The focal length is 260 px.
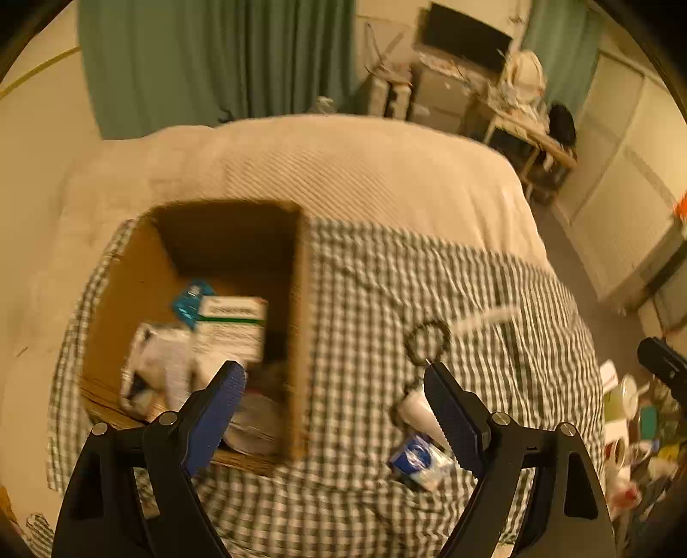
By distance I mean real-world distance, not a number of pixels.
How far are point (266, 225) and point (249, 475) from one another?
1.016 ft

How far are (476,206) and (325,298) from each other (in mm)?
411

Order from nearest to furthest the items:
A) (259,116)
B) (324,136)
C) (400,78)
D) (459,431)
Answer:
(459,431) → (324,136) → (400,78) → (259,116)

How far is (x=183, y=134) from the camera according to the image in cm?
55.2

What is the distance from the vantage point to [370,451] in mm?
287

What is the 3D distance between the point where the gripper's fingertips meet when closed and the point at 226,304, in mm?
195

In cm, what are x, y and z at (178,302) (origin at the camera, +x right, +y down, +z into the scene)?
(-24.3, 1.5, 36.1)

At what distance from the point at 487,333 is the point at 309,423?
32.2 cm

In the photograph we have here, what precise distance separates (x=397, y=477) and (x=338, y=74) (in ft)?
7.57

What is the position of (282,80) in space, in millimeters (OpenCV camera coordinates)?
(-425, -1723, 1595)

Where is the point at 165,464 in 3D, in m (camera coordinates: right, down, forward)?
(-0.046, 0.047, 0.050)

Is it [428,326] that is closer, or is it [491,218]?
[428,326]

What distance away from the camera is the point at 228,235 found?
1.083ft

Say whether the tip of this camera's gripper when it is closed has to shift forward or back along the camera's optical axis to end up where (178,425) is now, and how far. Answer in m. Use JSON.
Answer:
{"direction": "back", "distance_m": 0.065}

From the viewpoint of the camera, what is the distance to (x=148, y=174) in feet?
1.57

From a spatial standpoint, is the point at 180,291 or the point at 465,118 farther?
the point at 465,118

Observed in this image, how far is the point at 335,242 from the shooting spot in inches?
17.57

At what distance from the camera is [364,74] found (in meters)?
1.51

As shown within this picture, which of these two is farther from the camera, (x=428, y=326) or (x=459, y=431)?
(x=428, y=326)

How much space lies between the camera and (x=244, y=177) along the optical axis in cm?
47.3

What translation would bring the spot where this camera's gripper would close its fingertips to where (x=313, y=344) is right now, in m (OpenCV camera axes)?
(-0.029, 0.036, 0.230)

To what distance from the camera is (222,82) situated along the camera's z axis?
51.32 inches

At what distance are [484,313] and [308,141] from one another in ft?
1.64

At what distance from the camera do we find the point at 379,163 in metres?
0.50

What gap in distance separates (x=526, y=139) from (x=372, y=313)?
2.08 meters

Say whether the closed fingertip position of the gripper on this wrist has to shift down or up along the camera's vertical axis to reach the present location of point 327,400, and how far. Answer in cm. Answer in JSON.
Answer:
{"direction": "down", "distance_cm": 10.3}

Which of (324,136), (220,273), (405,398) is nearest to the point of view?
(405,398)
